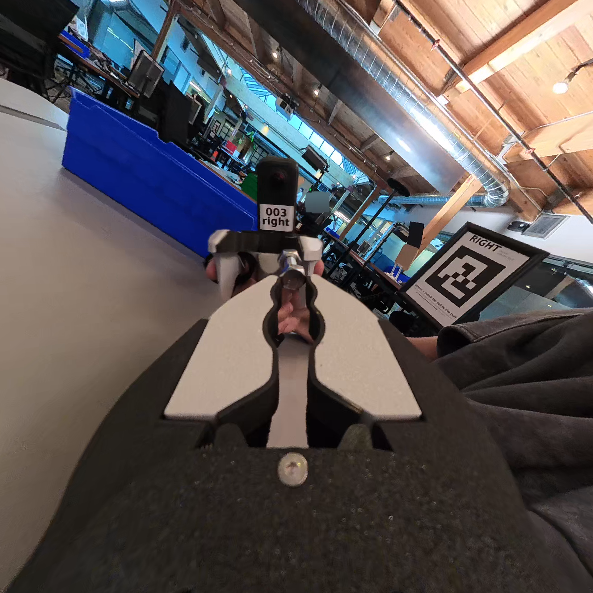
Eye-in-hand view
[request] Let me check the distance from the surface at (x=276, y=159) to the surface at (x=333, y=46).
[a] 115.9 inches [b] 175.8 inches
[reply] b
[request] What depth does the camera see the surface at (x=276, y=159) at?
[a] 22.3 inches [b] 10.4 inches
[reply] b
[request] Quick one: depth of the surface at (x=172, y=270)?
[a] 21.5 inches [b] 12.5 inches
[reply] b
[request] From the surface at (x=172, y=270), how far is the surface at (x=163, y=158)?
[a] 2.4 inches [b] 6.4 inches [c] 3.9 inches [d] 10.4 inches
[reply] b
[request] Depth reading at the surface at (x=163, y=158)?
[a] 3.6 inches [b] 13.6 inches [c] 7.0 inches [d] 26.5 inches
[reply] b
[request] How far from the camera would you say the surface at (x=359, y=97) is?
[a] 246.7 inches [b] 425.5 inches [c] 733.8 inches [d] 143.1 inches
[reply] d
